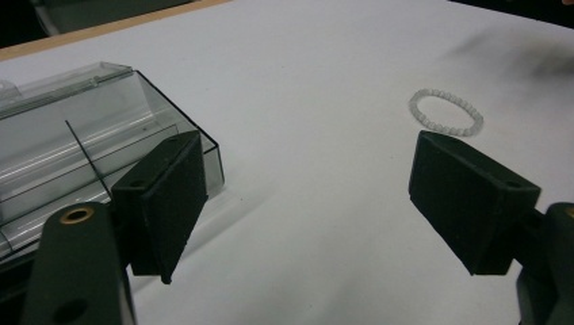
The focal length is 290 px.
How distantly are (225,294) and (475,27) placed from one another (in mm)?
478

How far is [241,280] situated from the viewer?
0.161 m

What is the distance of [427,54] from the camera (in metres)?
0.357

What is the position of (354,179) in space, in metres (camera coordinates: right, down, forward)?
(0.048, 0.012, 0.214)

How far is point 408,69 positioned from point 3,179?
1.243 ft

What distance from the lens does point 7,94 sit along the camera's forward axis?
0.941ft

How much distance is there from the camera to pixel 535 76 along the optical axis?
31.9 centimetres

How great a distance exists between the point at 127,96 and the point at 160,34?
0.665ft

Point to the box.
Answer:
(81, 156)

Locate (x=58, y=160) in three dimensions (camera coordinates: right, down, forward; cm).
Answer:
(-17.4, -0.2, 22.2)

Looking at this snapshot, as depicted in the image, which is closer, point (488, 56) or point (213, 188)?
point (213, 188)

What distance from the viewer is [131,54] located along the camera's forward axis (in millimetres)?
355

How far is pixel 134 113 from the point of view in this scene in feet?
0.821

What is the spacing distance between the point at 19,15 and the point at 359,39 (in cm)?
163.3

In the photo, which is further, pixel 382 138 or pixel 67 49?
pixel 67 49

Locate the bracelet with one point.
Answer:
(446, 113)

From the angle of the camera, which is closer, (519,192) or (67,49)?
(519,192)

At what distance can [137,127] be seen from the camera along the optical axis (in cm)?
24.9

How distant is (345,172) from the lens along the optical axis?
21.9 cm
